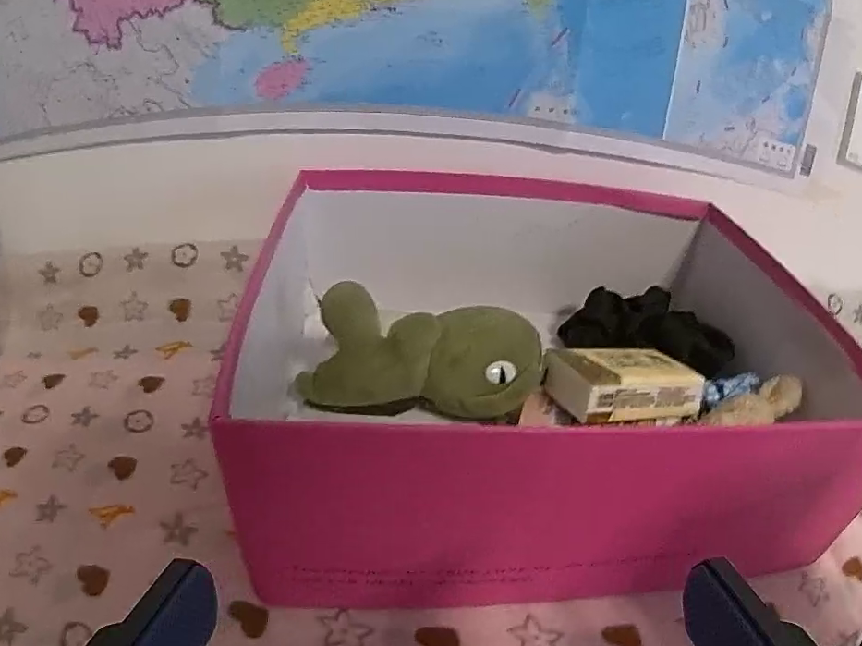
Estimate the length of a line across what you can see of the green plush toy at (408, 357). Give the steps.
Real size ≈ 10.6 cm
Endpoints: (337, 345), (539, 381)
Size in pixels = √((539 − 337)² + (381 − 345)²) = 205 px
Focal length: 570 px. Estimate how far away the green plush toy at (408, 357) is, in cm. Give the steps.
Depth = focal length × real size ÷ size in pixels = 570 × 10.6 ÷ 205 = 29.5 cm
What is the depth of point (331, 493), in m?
0.179
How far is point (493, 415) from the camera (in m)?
0.295
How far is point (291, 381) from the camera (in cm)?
32.1
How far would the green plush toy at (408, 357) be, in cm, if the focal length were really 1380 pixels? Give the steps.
Depth = focal length × real size ÷ size in pixels = 1380 × 10.6 ÷ 205 = 71.4 cm
